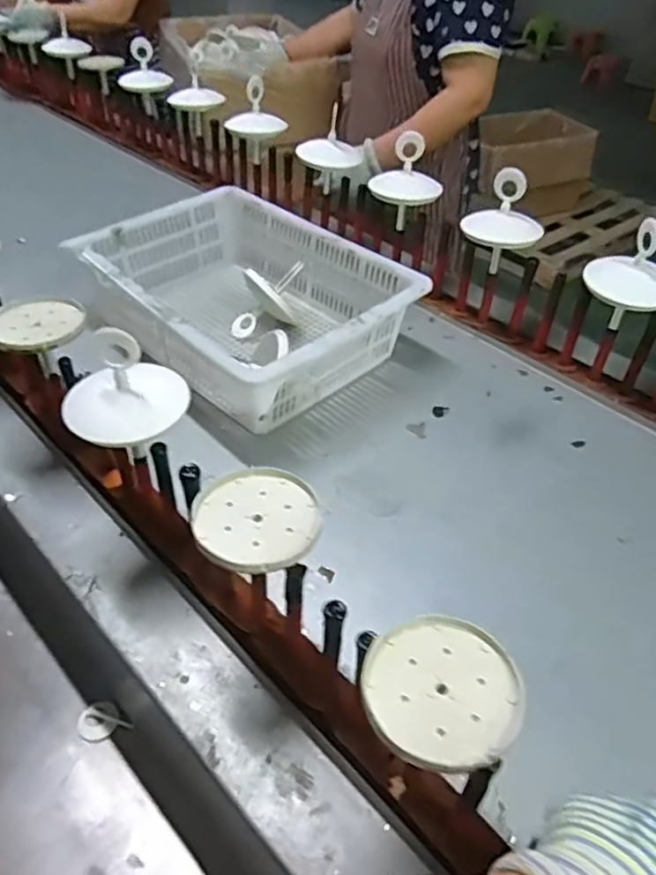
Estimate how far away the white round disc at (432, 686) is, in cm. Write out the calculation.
Edge pixels: (360, 695), (524, 695)
True size ≈ 11.8 cm
Size in pixels = 524 − 360 = 164 px
Focal length ≈ 660 px
Distance = focal length × true size / size in pixels = 660 × 11.8 / 164 = 47.5 cm
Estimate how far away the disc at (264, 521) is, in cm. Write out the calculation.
Edge pixels: (189, 521), (322, 521)
True size ≈ 11.9 cm
Size in pixels = 322 − 189 = 133 px
Distance = focal length × true size / size in pixels = 660 × 11.9 / 133 = 59.1 cm
